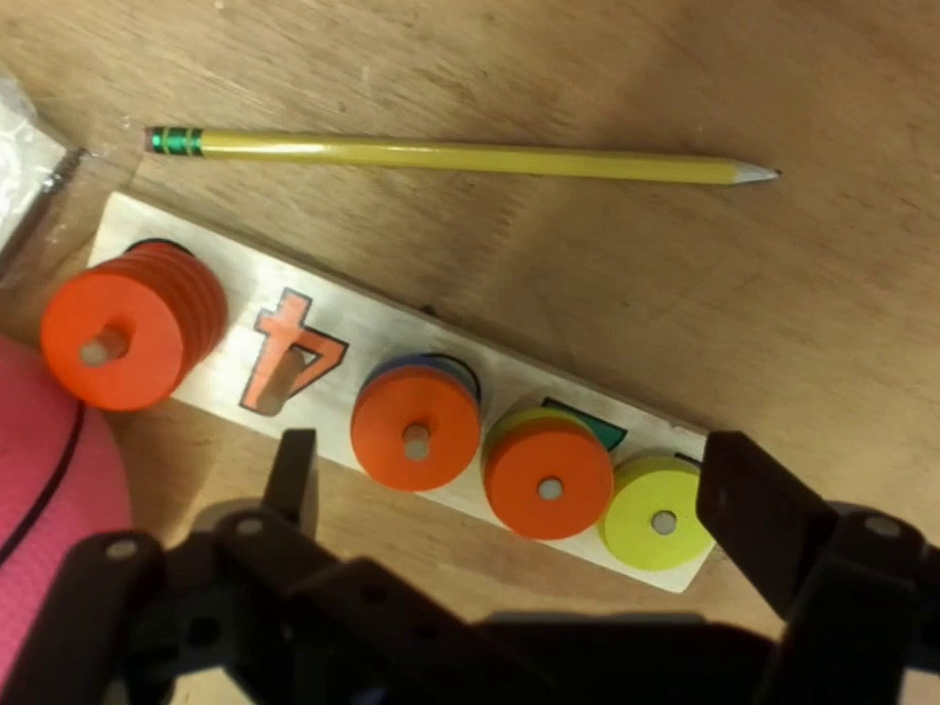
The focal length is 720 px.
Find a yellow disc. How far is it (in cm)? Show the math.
Pixel: (642, 542)
Opposite edges: (639, 454), (662, 572)
Span in pixels = sqrt((662 - 639)**2 + (572 - 454)**2) = 120 px
Real span ~ 3.8 cm
Distance = focal length * real span / span in pixels = 720 * 3.8 / 120 = 22.8 cm
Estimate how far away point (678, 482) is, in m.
0.215
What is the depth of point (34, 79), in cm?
21.1
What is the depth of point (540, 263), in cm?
21.8
